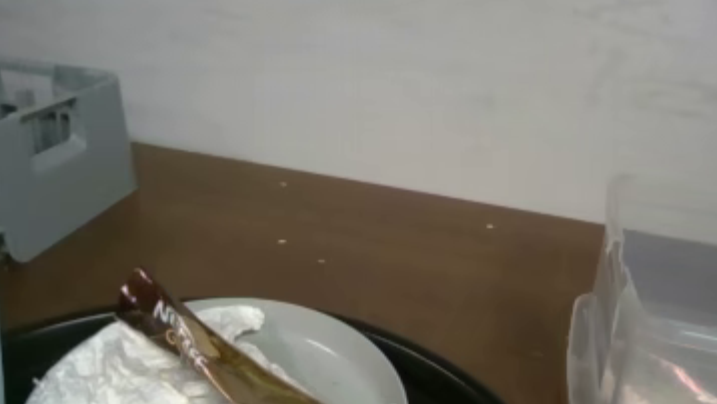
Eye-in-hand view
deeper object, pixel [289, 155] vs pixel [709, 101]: Pixel [289, 155]
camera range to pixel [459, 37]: 0.578 m
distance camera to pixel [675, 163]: 0.565 m
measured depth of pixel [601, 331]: 0.351 m
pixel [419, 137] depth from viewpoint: 0.623 m
